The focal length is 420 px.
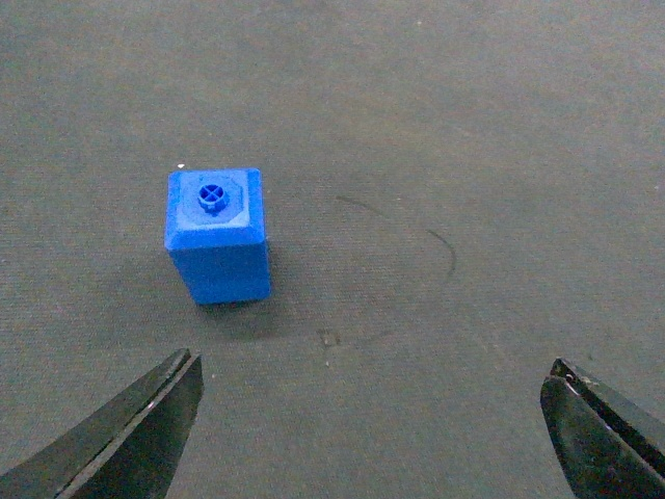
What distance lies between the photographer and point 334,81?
36.5 cm

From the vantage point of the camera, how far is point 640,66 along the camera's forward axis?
432 mm

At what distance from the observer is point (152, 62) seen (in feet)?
1.156

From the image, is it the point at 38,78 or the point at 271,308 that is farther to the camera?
the point at 38,78

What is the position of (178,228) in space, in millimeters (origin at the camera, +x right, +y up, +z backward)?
(-75, 15, -194)

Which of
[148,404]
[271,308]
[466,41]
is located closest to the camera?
[148,404]

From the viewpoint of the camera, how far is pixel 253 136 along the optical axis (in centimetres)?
32.1

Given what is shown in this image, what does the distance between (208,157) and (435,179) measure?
17.0 cm

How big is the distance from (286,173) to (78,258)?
14.5cm

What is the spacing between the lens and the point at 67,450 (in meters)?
0.068

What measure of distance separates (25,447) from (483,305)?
262mm

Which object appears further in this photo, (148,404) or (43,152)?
(43,152)

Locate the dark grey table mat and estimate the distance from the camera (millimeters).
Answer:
(467, 135), 348 millimeters

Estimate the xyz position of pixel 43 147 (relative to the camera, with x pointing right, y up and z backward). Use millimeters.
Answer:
(-211, 81, -296)

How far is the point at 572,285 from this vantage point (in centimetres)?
28.3

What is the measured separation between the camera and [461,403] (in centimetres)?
23.7

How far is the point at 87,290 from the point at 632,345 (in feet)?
1.107

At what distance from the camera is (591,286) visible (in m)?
0.284
